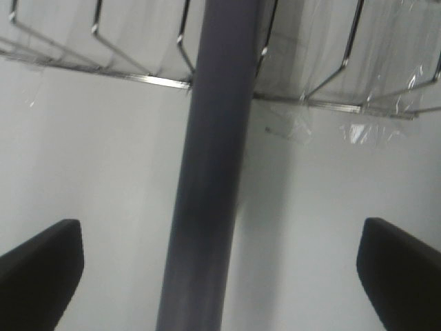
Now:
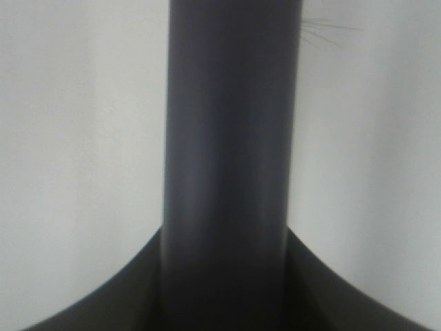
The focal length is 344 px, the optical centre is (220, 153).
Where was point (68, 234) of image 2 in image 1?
out of view
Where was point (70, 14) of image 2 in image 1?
[115, 220]
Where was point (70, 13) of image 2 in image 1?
[115, 219]
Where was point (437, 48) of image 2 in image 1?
out of view
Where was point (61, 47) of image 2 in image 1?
[103, 245]
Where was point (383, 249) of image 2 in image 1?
out of view
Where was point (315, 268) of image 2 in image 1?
on the gripper
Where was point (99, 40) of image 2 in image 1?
[136, 243]
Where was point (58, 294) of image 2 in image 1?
out of view
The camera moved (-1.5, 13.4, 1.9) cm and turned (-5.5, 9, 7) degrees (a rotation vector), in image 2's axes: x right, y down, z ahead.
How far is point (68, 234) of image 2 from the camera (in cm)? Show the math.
Same point in image 1: out of view, so can't triangulate
Depth ≈ 27.3 cm
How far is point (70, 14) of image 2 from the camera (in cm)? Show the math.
Same point in image 1: (115, 220)
Lens distortion: small
With the camera's turn undone = (115, 220) rotated by (5.5, -9, -7) degrees = (62, 205)
Parallax in y = 205 − 14 = 191 px
Pixels from centre = 205 − 153 = 52 px
Depth = (focal length × move down − pixels from centre × move ahead) ÷ parallax = (344 × 13.4 − 52 × 1.9) ÷ 191 = (4609.6 − 98.8) ÷ 191 = 4510.8 ÷ 191 = 23.6 cm
